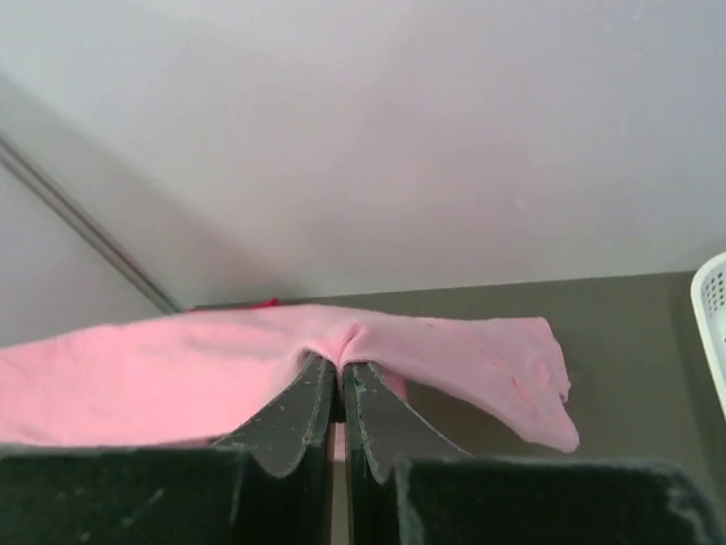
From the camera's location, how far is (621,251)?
71.8cm

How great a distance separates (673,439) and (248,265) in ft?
2.34

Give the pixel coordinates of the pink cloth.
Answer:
(199,367)

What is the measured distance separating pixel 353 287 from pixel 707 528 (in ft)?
2.94

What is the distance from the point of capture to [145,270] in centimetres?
105.2

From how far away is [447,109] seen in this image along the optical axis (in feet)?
2.00

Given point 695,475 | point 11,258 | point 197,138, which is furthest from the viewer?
point 11,258

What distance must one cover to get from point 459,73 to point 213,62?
0.996ft

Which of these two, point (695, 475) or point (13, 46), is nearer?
point (695, 475)

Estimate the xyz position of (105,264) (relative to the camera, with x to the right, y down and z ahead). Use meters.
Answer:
(-0.511, -0.017, 0.995)

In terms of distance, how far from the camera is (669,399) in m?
0.62

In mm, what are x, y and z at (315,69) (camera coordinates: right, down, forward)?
(-57, -242, 608)

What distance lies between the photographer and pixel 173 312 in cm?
112.3

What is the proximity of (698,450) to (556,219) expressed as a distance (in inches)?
12.72

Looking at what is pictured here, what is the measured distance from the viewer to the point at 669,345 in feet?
2.17

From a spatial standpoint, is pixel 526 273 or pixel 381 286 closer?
pixel 526 273

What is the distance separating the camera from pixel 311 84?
0.63 meters

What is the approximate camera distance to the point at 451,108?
0.61m
